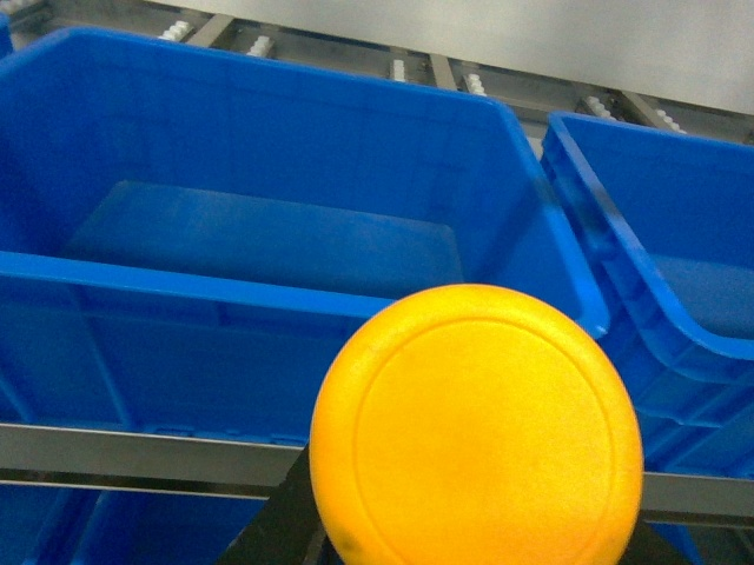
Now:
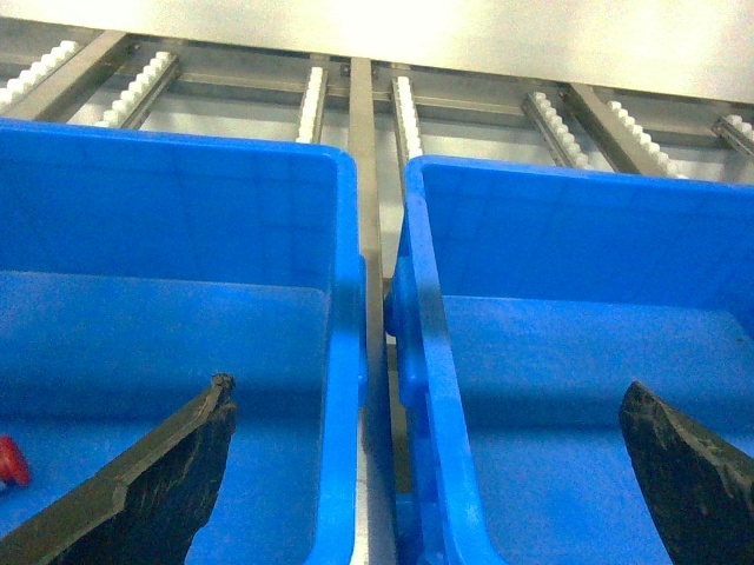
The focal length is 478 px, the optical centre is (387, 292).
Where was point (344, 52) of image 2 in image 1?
[422, 48]
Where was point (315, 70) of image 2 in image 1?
[397, 62]
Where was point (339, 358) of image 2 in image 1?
[549, 223]
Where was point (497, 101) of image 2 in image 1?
[554, 103]
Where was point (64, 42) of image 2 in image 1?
[178, 22]
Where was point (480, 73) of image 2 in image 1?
[541, 77]
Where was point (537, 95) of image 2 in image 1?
[591, 99]
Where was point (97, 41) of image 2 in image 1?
[211, 22]
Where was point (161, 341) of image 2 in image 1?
[327, 252]
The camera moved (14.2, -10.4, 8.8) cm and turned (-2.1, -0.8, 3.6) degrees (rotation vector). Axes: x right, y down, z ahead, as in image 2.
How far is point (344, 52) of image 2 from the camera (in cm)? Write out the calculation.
Same point in image 1: (422, 48)
Lens distortion: small
Corrected for the turn = (422, 48) rotated by (2.1, 0.8, -3.6) degrees = (413, 23)
Parallax in x = 413 - 344 = 69 px
Pixels from centre = 413 - 387 = 26 px
Depth = (focal length · move right - pixels from centre · move ahead) / parallax = (478 · 14.2 - 26 · 8.8) / 69 = (6787.6 - 228.8) / 69 = 6558.8 / 69 = 95.1 cm
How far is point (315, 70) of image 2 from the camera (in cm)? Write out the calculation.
Same point in image 1: (397, 62)
Lens distortion: small
Corrected for the turn = (397, 62) rotated by (2.1, 0.8, -3.6) degrees = (389, 40)
Parallax in x = 389 - 315 = 74 px
Pixels from centre = 389 - 387 = 2 px
Depth = (focal length · move right - pixels from centre · move ahead) / parallax = (478 · 14.2 - 2 · 8.8) / 74 = (6787.6 - 17.6) / 74 = 6770 / 74 = 91.5 cm
